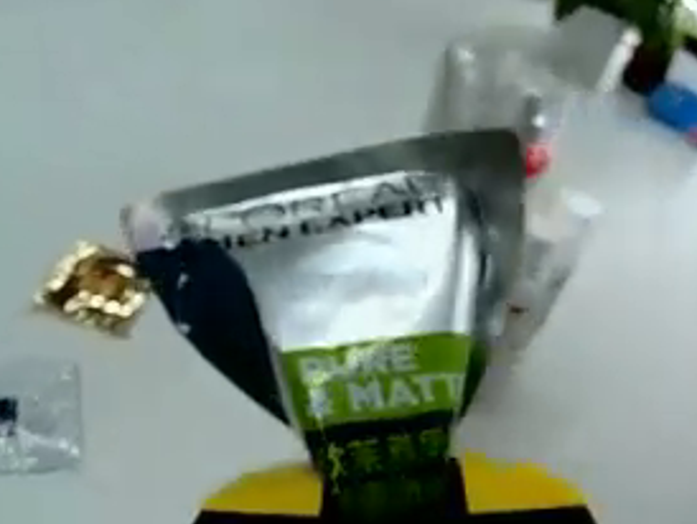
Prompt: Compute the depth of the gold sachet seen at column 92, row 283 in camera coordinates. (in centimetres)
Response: approximately 30.4 centimetres

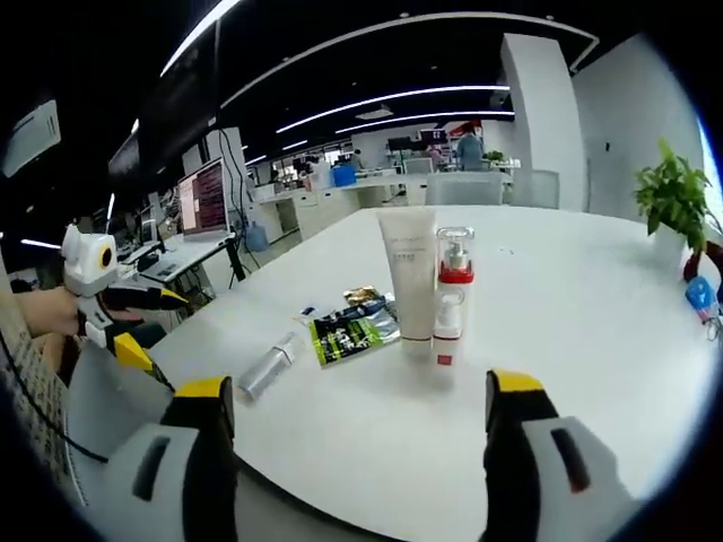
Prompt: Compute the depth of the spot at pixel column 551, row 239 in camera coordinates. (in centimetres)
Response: approximately 52.9 centimetres

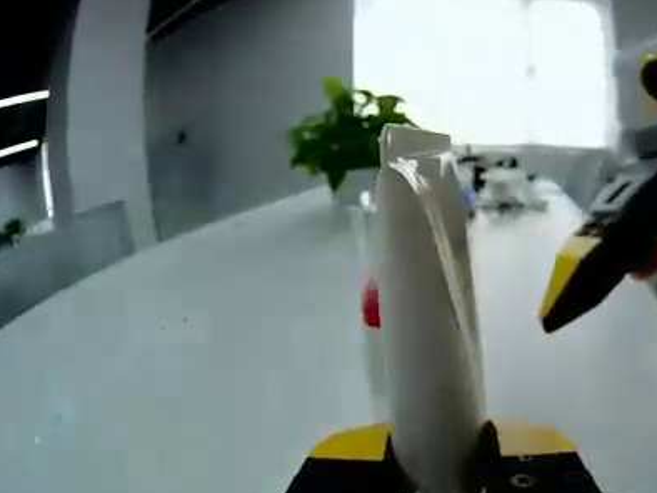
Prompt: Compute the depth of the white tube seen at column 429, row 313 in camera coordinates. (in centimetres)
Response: approximately 8.4 centimetres

